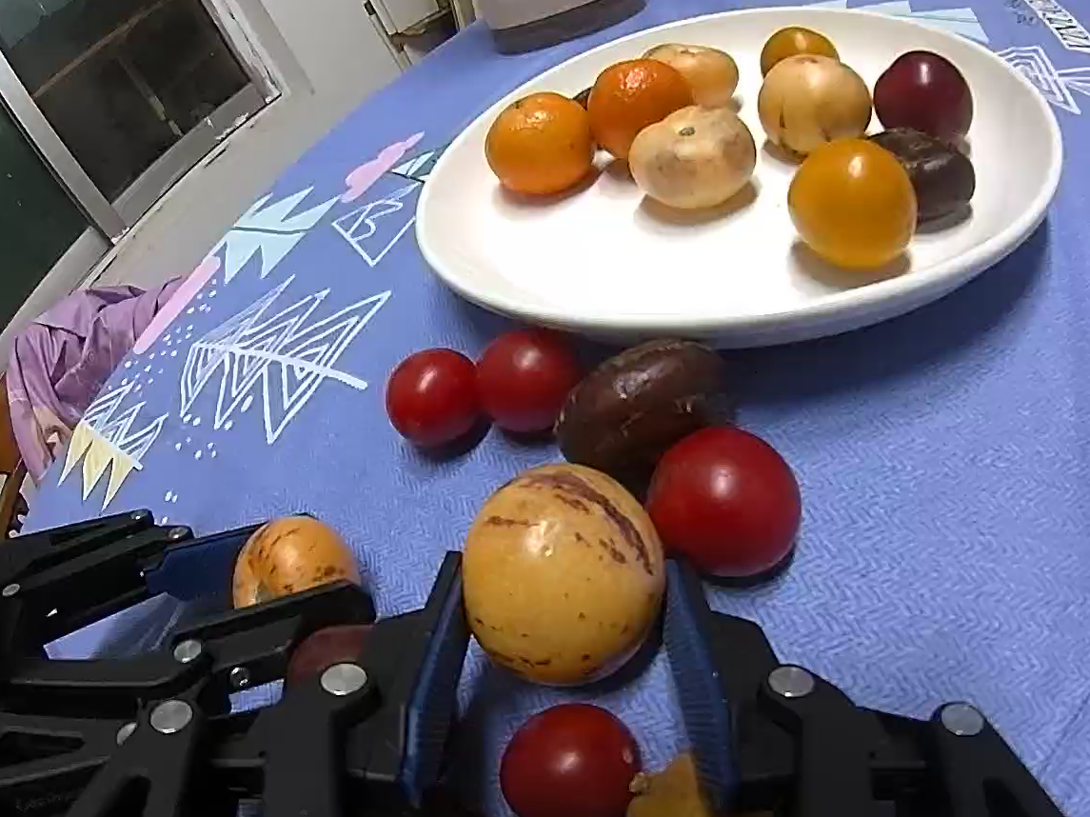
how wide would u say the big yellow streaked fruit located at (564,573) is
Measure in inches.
1.5 in
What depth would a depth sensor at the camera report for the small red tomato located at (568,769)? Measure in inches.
3.6 in
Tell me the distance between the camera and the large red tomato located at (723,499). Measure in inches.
4.3 in
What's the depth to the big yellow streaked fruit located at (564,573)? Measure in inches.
3.9 in
